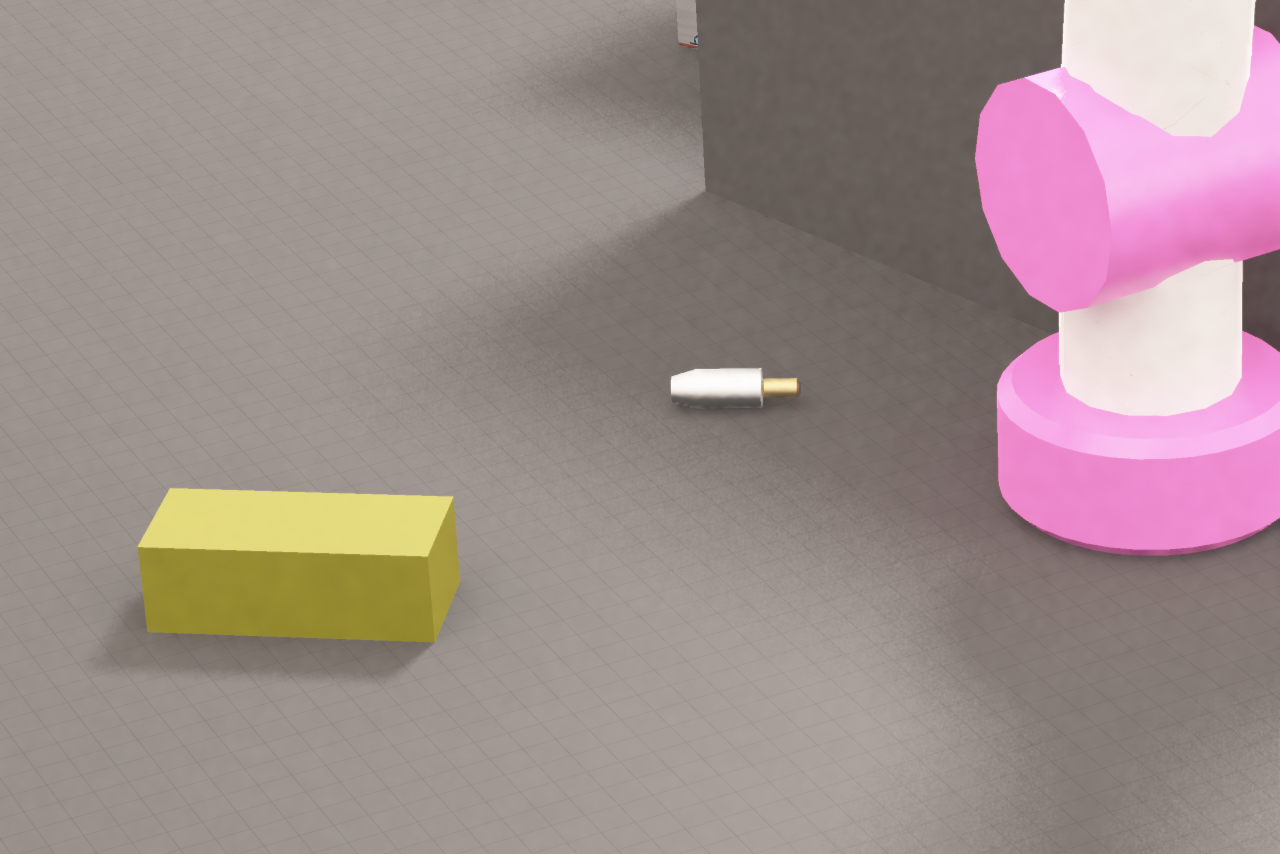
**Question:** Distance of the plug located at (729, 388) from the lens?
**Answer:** The plug located at (729, 388) sits about 128.1cm away.

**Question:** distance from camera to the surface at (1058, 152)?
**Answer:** Its depth is about 115.8cm.

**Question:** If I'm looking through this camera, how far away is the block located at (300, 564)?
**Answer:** 117.1cm from the camera.

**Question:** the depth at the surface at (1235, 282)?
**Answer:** The surface at (1235, 282) sits about 119.0cm away.

